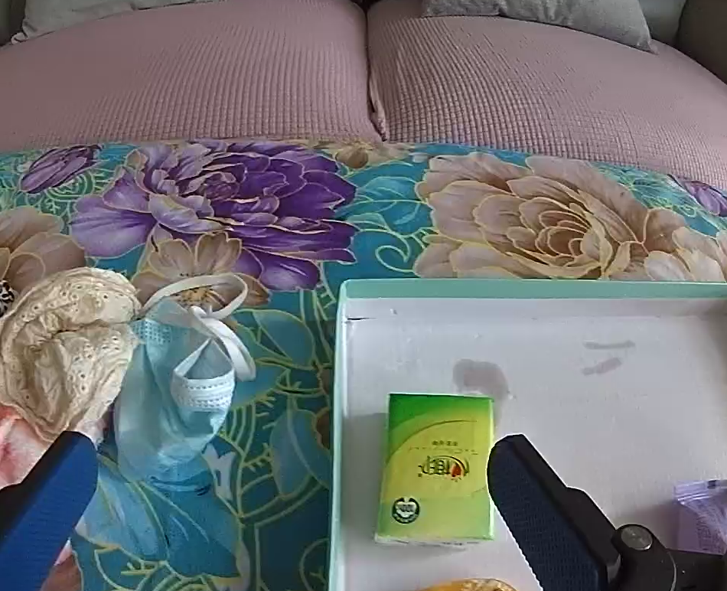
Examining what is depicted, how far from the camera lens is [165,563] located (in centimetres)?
16.3

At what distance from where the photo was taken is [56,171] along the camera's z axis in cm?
31.8

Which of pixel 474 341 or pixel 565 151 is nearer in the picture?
pixel 474 341

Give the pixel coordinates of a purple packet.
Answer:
[701, 511]

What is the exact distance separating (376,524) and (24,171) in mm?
394

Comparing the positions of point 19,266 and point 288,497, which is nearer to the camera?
point 288,497

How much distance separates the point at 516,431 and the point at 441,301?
0.07 metres

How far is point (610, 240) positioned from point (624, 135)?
0.20 metres

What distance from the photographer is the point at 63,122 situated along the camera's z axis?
1.257 feet

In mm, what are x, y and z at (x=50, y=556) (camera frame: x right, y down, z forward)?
(-63, 55, 71)

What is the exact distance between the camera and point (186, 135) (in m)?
0.37

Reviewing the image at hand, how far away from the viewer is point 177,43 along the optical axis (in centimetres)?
49.1

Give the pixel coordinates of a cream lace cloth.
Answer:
(65, 347)

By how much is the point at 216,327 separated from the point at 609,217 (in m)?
0.29

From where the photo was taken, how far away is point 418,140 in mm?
426

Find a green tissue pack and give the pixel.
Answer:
[438, 468]

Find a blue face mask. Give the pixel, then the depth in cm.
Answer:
(171,399), 18.5 cm

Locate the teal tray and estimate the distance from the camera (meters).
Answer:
[587,288], 0.238 meters

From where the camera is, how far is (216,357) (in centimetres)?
18.7

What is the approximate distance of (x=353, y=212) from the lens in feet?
0.99

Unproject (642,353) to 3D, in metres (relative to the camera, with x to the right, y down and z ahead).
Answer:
(0.166, 0.033, 0.241)

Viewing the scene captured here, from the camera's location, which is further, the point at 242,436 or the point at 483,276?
the point at 483,276
